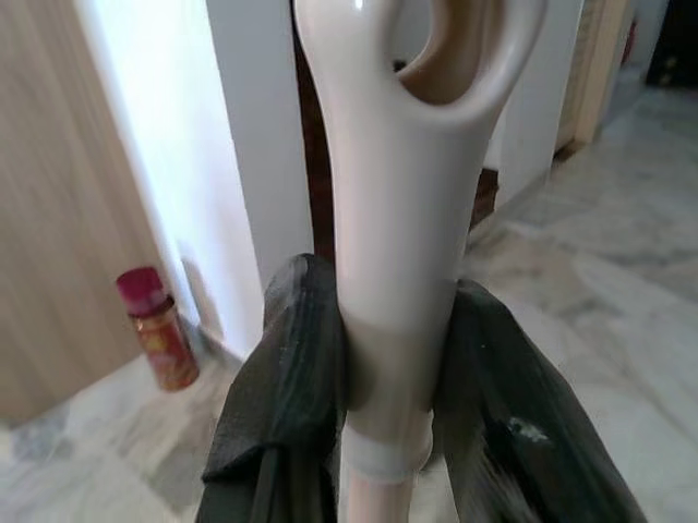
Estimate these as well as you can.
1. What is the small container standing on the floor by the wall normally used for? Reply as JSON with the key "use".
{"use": "holding and storing its contents"}
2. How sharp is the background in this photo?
Soft and somewhat blurry
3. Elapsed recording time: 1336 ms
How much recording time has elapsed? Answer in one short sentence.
The elapsed recording time is 1336 ms.
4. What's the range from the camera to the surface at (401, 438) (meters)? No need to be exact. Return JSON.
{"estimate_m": 0.09}
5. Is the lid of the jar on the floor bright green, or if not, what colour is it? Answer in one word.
Pink
